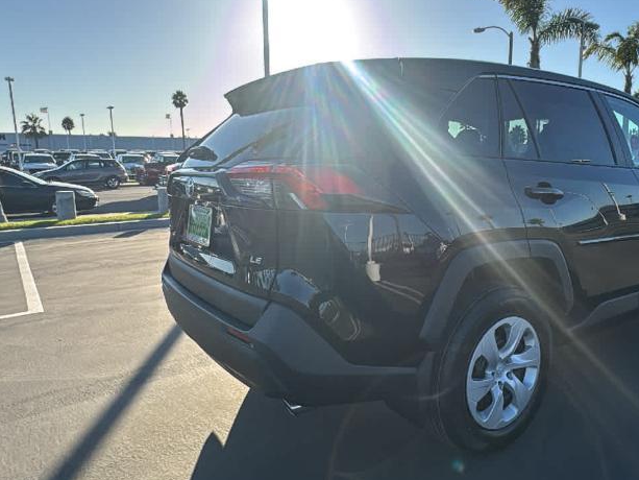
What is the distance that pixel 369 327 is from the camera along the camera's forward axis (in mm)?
2037

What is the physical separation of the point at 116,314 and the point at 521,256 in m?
3.82

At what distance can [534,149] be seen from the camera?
260 cm

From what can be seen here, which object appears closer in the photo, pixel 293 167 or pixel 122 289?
pixel 293 167

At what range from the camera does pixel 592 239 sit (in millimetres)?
2687

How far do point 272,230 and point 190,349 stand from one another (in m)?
2.20

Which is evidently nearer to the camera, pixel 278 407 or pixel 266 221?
pixel 266 221

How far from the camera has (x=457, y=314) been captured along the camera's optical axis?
223 centimetres

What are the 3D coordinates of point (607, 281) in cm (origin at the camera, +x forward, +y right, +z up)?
(286, 172, -25)

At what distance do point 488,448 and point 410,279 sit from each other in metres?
0.99

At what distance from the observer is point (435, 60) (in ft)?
7.97

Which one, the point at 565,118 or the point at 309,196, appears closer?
the point at 309,196

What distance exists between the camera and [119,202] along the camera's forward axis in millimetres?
17300

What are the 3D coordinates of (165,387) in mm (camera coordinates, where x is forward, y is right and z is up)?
(3354, -953, -929)

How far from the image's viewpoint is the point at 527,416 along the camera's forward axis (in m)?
2.51

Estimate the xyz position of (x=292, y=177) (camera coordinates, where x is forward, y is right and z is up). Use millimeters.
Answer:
(2035, -98, 244)

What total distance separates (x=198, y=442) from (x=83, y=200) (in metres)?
12.3

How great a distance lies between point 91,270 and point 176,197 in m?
4.40

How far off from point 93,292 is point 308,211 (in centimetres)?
439

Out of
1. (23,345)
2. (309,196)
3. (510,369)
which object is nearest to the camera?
(309,196)

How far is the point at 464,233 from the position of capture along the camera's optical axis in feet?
7.08

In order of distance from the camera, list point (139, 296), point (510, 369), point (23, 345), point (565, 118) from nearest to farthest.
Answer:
point (510, 369)
point (565, 118)
point (23, 345)
point (139, 296)

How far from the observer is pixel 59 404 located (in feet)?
10.5
